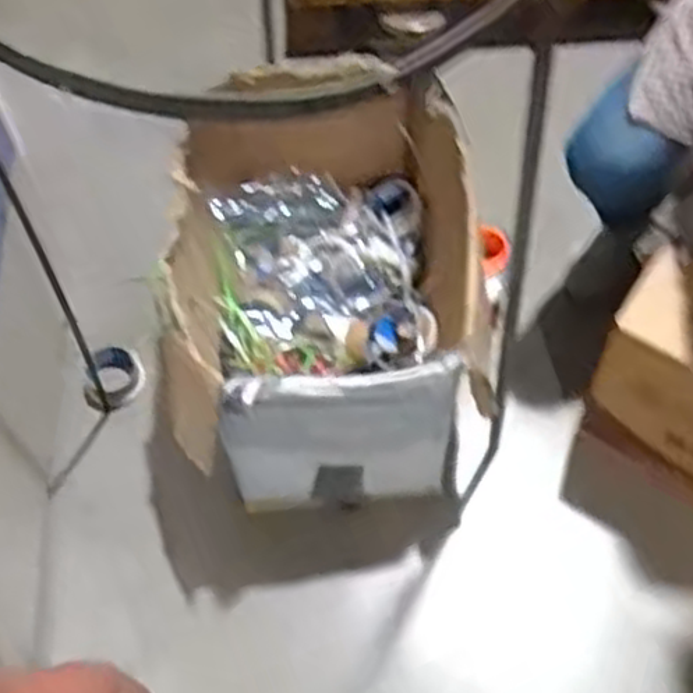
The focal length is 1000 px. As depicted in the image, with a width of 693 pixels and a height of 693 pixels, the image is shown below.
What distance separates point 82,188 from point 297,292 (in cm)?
36.1

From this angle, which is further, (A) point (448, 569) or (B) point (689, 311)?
(A) point (448, 569)

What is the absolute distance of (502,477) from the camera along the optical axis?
4.843ft

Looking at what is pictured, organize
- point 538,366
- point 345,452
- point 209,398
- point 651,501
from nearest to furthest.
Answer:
point 209,398
point 345,452
point 651,501
point 538,366

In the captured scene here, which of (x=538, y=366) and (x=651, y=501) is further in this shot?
(x=538, y=366)

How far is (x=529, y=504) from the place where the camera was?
1.48 metres

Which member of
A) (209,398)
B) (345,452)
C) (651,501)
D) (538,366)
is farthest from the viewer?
(538,366)

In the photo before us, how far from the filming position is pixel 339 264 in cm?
157.6

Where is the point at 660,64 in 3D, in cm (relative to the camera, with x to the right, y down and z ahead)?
(40.1, -36.0, 126.9)

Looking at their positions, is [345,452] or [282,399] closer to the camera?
[282,399]

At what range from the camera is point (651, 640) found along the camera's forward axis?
1428mm

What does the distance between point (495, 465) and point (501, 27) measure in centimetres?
88.9

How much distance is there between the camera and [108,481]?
150.6 cm

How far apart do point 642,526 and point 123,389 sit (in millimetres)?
790

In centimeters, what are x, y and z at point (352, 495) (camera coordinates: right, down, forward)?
(0.8, 20.6, 138.8)

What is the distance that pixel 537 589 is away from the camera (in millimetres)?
1481

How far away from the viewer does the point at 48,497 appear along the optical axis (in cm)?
150.7

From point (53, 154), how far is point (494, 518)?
806mm

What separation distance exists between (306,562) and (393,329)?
0.38 m

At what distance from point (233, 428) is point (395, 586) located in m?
0.41

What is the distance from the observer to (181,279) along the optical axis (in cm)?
134.1

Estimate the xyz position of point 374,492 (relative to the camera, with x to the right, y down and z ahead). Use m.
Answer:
(0.039, 0.202, 1.387)

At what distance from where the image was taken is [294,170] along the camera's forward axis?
4.983 feet
